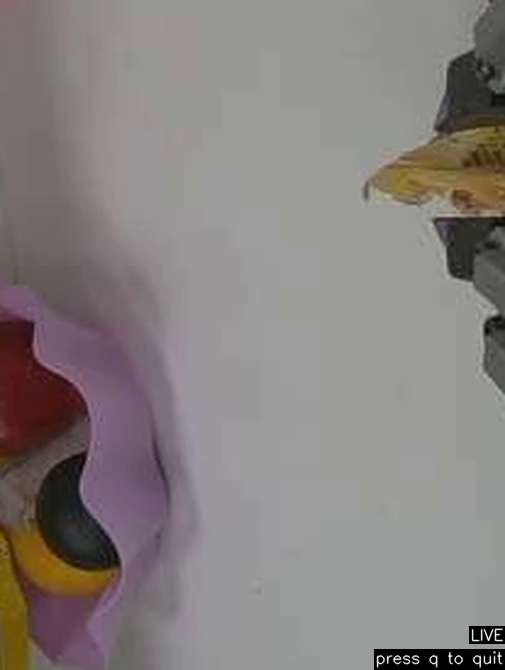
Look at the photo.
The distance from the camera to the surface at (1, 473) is fifty-five centimetres.
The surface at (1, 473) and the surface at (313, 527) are twenty-two centimetres apart.
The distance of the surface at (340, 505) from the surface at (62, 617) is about twenty-four centimetres.
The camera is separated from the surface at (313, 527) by forty-one centimetres.
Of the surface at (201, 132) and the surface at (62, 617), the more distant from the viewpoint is the surface at (62, 617).
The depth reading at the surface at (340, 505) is thirty-nine centimetres.
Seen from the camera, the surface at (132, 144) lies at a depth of forty-seven centimetres.
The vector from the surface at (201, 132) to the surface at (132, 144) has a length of seven centimetres.
